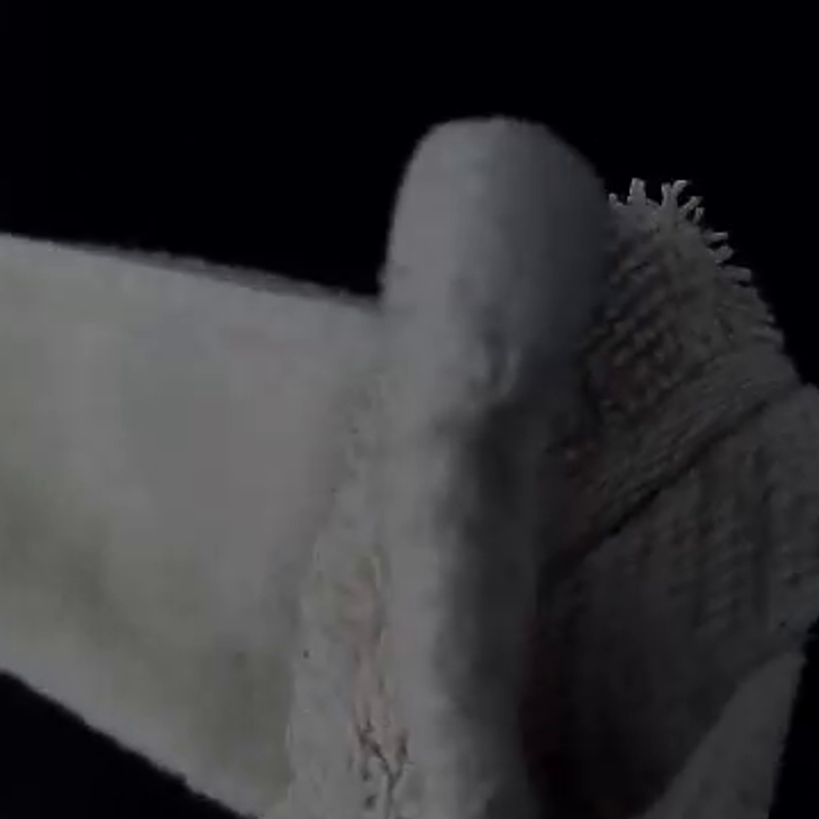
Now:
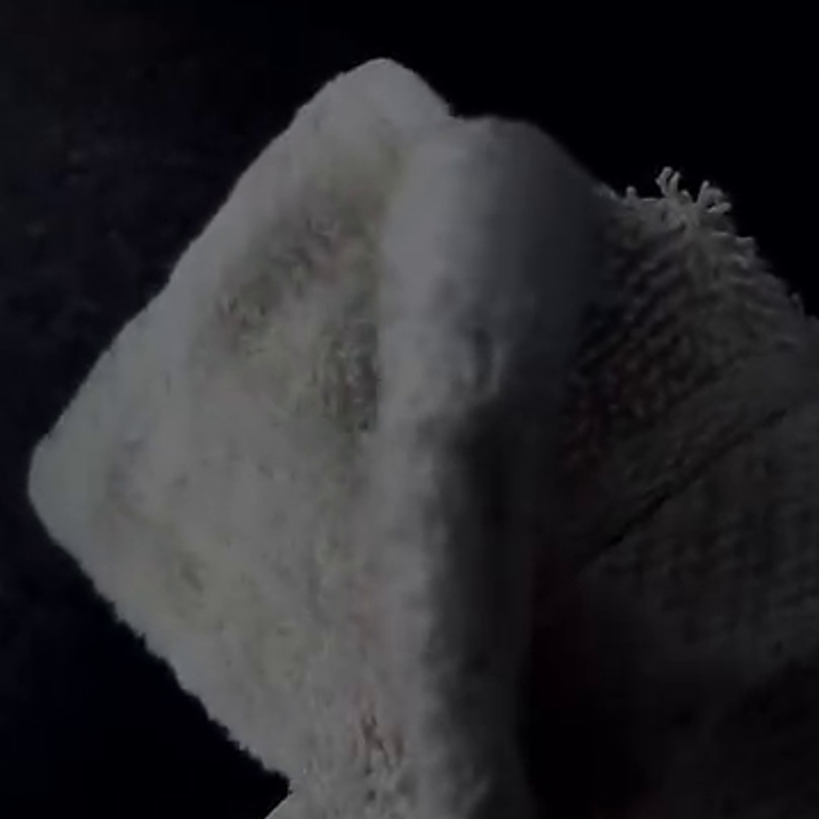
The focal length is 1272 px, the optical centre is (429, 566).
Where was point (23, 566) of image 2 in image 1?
out of view
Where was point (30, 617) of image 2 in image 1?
out of view
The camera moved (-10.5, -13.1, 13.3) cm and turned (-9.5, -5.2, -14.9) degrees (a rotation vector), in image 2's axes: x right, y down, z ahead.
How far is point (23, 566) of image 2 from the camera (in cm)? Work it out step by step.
Match in image 1: out of view, so can't triangulate
Depth: about 25.2 cm
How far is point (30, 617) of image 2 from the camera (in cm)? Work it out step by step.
Match in image 1: out of view, so can't triangulate
Depth: about 24.7 cm
